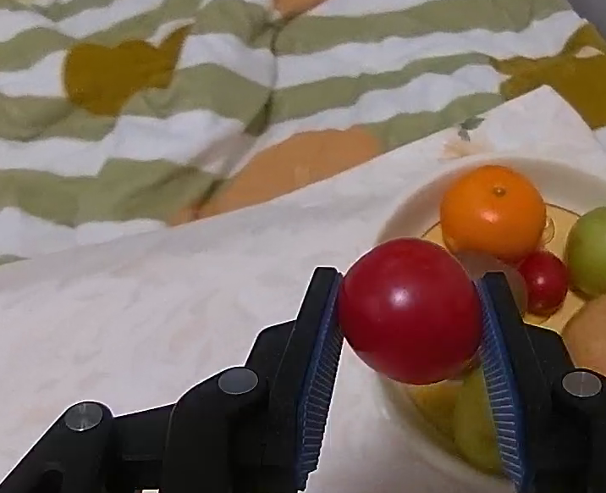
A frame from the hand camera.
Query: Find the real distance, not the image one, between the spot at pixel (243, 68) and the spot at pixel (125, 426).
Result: 57.0 centimetres
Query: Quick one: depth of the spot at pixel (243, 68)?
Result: 59.5 centimetres
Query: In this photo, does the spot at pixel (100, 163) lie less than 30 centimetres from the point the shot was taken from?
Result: nope
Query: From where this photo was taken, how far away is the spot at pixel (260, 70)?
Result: 62.4 centimetres
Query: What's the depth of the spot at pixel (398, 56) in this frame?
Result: 64.8 centimetres
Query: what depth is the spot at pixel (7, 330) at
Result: 28.8 centimetres
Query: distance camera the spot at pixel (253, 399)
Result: 7.9 centimetres
